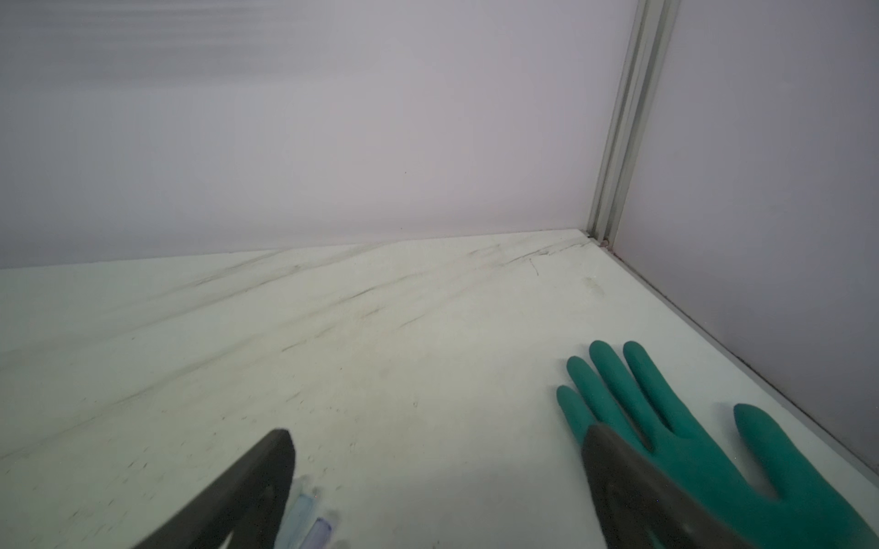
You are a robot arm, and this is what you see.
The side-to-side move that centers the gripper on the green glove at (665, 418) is 0.148m right.
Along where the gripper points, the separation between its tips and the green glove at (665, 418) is 0.075m.
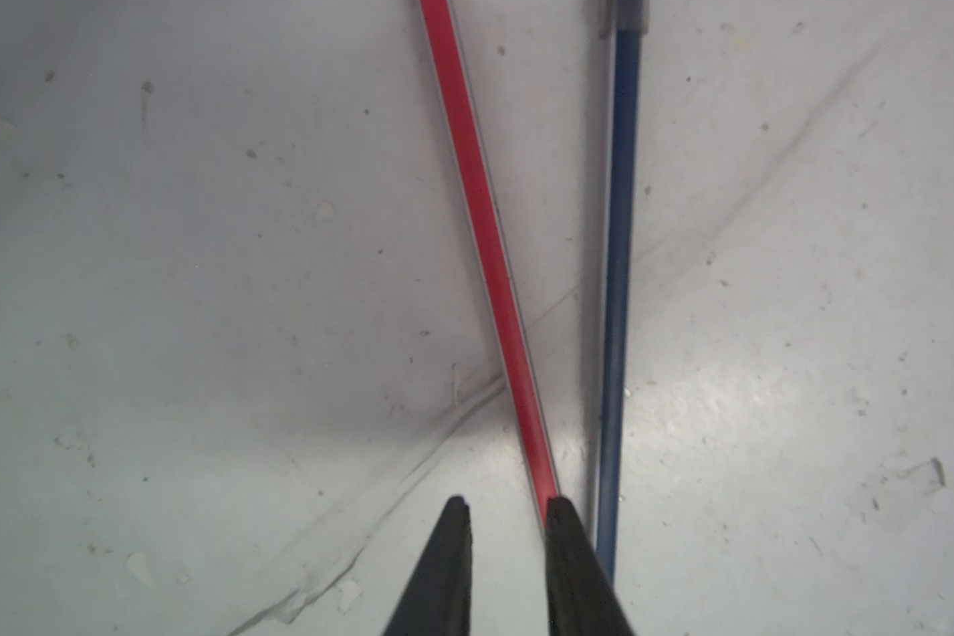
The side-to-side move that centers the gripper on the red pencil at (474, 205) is 0.009m left.
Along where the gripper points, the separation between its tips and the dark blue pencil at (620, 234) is 0.033m.
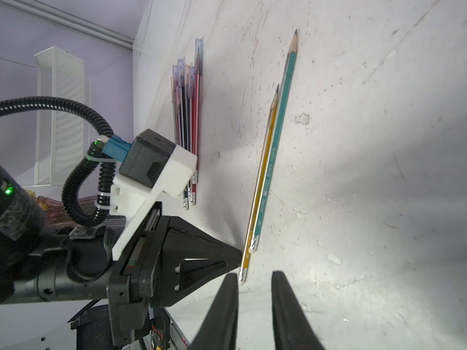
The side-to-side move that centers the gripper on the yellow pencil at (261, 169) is 0.008m right.
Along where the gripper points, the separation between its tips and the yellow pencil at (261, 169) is 0.106m.
